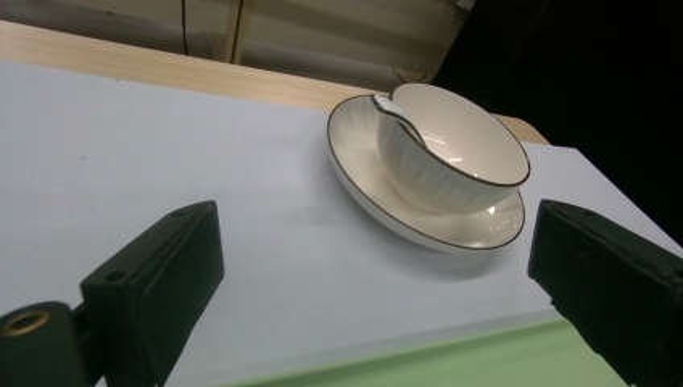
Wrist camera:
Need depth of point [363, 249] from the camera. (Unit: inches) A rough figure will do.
Looks like 10 inches.
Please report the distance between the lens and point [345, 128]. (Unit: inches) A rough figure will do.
Maybe 12 inches.
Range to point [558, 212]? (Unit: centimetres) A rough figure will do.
Approximately 8 centimetres.
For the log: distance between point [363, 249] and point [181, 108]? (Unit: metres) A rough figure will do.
Just about 0.18 metres.
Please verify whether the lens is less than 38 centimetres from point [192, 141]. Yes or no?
yes
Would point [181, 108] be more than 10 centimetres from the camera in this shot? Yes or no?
yes
